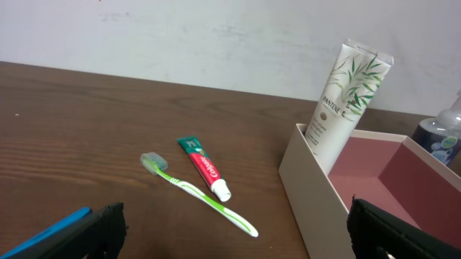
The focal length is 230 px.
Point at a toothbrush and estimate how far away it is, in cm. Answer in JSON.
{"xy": [154, 162], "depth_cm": 32.4}
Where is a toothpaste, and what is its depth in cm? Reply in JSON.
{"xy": [189, 143], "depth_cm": 37.5}
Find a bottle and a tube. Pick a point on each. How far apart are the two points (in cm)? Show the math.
Bottle: at (437, 132), depth ≈ 39.0 cm
Tube: at (362, 65), depth ≈ 23.6 cm
Gap across the image ≈ 22.5 cm
Depth gap = 39.0 − 23.6 = 15.4 cm
Distance = √(gap across the image² + depth gap²) = √(22.5² + 15.4²) = 27.3 cm
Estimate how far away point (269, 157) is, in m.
0.405
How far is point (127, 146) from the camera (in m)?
0.363
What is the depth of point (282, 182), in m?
0.350
